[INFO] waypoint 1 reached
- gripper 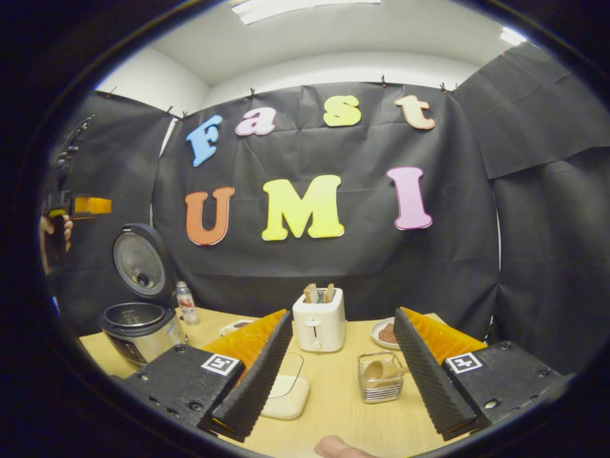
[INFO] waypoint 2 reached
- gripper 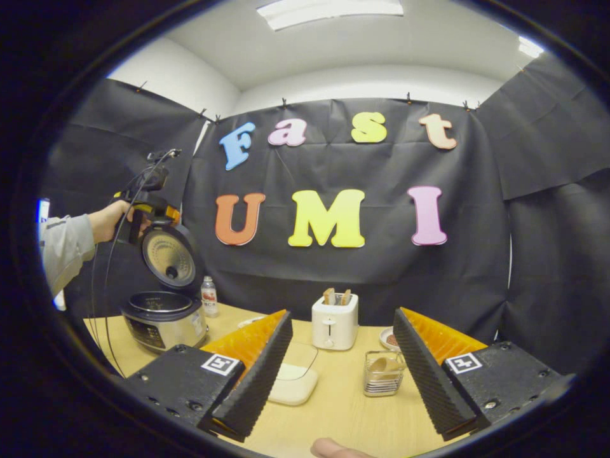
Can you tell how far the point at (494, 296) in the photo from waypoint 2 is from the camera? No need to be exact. 0.59 m.
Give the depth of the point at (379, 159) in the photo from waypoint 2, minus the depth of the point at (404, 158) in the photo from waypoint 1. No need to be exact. 0.13 m.
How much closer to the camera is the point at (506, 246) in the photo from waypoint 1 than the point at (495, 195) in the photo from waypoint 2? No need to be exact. 0.10 m.
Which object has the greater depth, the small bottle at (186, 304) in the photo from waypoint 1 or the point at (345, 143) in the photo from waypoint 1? The point at (345, 143) in the photo from waypoint 1.
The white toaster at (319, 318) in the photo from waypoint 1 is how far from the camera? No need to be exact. 0.48 m.
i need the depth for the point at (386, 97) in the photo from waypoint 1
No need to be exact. 0.86 m.
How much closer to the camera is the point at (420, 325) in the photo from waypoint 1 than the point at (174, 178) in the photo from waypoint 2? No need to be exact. 0.96 m.
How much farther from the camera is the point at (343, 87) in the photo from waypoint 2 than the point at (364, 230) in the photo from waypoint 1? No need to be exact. 0.48 m.
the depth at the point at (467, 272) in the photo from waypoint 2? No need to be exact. 0.68 m.
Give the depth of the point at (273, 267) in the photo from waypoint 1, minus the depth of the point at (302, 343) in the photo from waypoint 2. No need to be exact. 0.28 m.
